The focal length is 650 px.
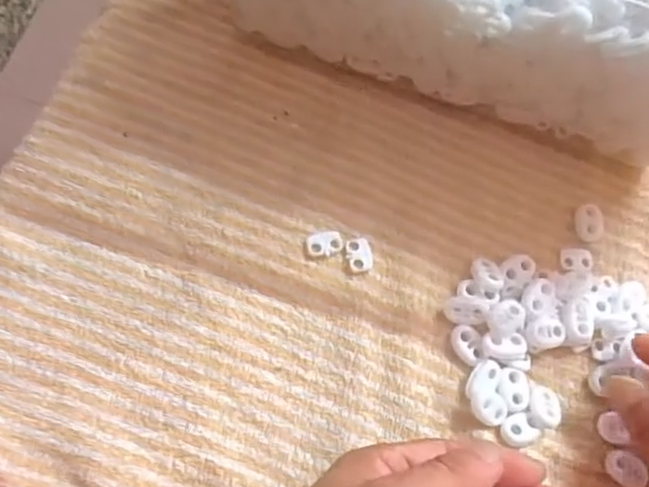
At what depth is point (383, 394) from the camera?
317 millimetres

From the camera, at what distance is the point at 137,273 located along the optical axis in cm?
32.0

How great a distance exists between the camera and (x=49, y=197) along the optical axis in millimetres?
326

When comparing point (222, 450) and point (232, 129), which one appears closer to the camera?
point (222, 450)

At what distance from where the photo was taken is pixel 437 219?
0.356m

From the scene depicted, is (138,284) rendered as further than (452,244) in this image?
No

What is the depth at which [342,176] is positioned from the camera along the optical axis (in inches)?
13.96

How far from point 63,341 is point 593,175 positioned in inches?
11.88

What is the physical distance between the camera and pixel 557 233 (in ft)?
1.178

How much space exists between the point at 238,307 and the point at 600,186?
0.724ft

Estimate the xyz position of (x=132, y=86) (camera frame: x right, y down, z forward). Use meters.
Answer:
(-0.105, -0.085, 0.352)

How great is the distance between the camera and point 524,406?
0.319 meters

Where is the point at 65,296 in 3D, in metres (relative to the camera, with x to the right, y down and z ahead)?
(-0.125, 0.025, 0.312)

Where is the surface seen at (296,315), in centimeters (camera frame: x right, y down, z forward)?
(-1.4, 3.6, 32.4)

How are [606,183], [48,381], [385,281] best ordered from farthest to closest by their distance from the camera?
[606,183], [385,281], [48,381]

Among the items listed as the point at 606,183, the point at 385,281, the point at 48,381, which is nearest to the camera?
the point at 48,381

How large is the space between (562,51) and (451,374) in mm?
162

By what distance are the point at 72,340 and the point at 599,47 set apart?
0.275 m

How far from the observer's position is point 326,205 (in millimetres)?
347

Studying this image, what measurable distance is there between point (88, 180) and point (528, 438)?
25.3 cm

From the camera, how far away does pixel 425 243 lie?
1.147 feet

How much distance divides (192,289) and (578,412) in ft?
0.676
